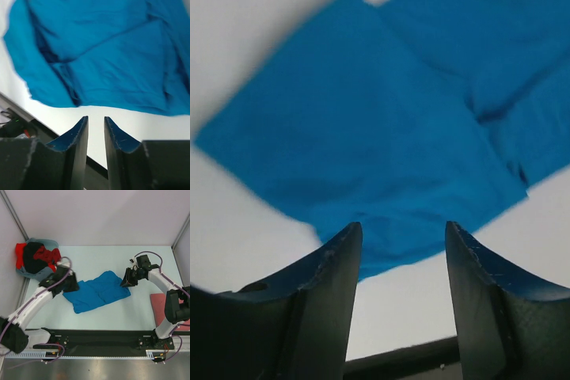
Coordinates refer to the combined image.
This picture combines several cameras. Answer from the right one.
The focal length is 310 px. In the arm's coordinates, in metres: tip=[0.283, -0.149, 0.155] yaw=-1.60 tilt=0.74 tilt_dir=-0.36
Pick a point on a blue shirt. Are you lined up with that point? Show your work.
Blue shirt: at (387, 134)
Where the gripper would land if lowered vertically: (361, 180)
Gap right in the picture ≈ 0.025 m
Gap up in the picture ≈ 0.041 m
Picture right, in the arm's axes = (cos(yaw), sin(yaw)) = (cos(-1.60), sin(-1.60)) = (-0.029, -1.000)
Picture up, in the arm's axes = (-sin(yaw), cos(yaw)) = (1.000, -0.029)
Move = gap right * picture right + gap up * picture up = 0.025 * (-0.029, -1.000) + 0.041 * (1.000, -0.029) = (0.040, -0.026) m
Goal = tip + move = (0.283, -0.149) + (0.040, -0.026) = (0.323, -0.175) m
Length of the move = sqrt(0.040^2 + (-0.026)^2) = 0.048 m
Lined up (within 0.02 m)? 0.048 >= 0.02, so no
